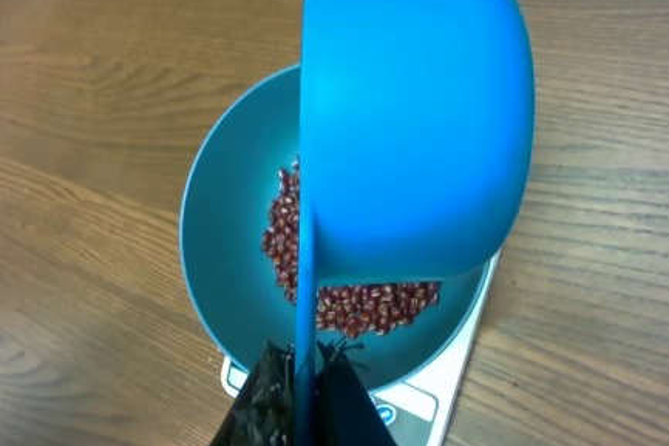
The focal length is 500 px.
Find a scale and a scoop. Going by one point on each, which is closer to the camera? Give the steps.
Scale: pixel (416, 403), depth ≈ 29.0 cm
Scoop: pixel (416, 50), depth ≈ 9.2 cm
Comparison: 9.2 < 29.0
Closer to the camera: scoop
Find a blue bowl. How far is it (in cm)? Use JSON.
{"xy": [244, 309], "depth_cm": 28.7}
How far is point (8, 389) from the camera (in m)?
0.461
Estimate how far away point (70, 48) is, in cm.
50.3
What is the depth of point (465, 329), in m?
0.285
